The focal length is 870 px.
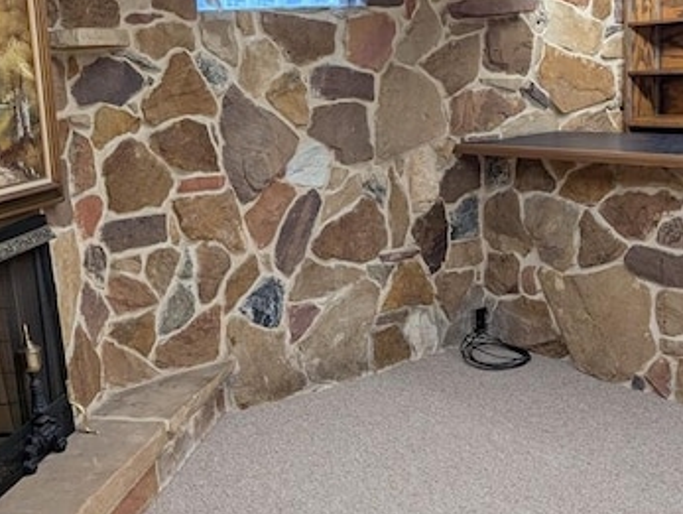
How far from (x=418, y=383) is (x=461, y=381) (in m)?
0.18

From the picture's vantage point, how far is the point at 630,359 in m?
3.54

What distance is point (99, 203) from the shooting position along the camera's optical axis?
119 inches

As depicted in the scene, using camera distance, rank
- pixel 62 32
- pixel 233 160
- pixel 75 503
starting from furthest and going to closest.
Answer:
1. pixel 233 160
2. pixel 62 32
3. pixel 75 503

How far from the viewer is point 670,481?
9.19 feet

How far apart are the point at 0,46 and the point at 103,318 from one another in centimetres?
106

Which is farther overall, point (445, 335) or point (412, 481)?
point (445, 335)

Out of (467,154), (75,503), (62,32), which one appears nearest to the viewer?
(75,503)

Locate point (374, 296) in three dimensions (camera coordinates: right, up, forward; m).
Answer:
(0.14, -0.17, 3.79)

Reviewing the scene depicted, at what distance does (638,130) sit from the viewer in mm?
4403

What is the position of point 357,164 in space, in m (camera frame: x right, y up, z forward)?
(0.06, 0.39, 3.64)

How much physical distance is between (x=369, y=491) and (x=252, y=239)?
43.8 inches

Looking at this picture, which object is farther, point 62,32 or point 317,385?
point 317,385

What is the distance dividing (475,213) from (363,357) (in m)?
0.87

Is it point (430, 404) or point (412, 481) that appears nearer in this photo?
point (412, 481)

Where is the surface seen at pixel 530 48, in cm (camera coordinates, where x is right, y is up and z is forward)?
(85, 94, 392)

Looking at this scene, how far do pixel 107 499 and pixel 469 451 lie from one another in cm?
126

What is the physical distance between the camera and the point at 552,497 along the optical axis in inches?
108

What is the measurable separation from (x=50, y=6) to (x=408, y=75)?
5.05ft

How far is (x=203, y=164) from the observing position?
3.25 m

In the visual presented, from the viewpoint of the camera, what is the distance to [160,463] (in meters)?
2.84

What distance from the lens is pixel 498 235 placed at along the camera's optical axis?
4045 mm

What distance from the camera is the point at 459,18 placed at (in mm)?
3815
